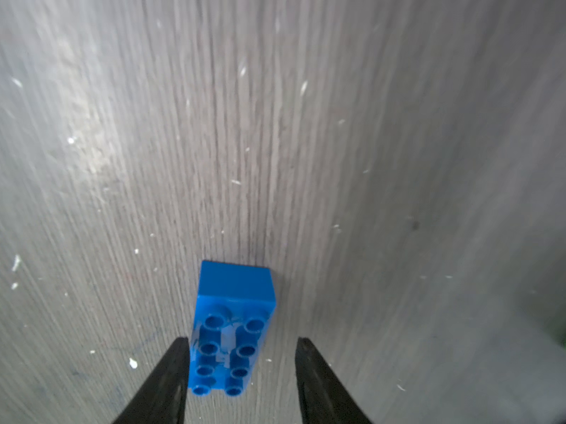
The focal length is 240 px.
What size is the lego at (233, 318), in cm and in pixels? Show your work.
Real size ≈ 6.1 cm
Edge pixels: (223, 390), (241, 265)
Size in the image = √((241 − 223)² + (390 − 265)²) = 126 px
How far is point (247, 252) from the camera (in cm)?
10.4
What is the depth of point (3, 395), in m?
0.141
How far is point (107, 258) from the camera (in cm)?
10.0
